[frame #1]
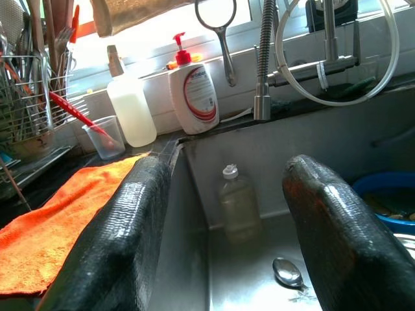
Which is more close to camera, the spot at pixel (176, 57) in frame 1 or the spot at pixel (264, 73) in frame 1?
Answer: The spot at pixel (264, 73) in frame 1
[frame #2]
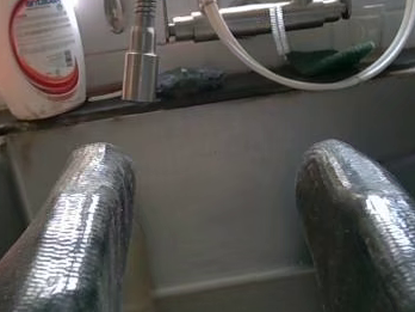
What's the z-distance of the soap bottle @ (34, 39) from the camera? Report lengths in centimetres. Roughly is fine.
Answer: Approximately 44 cm
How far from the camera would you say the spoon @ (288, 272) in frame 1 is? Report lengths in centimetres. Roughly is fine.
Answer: Approximately 44 cm
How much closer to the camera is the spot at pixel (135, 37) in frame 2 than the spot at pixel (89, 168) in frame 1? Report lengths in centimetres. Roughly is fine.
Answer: 16 cm
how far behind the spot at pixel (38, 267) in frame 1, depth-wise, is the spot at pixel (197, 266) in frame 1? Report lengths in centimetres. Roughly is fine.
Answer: Approximately 17 cm
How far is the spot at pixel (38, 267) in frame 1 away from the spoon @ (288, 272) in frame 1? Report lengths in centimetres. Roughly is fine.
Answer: Approximately 37 cm
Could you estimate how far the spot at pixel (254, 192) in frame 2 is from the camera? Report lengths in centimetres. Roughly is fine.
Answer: Approximately 52 cm
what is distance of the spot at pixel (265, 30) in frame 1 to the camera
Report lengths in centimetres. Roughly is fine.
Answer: Approximately 34 cm
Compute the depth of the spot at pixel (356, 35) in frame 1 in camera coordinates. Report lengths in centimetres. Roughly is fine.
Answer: Approximately 47 cm
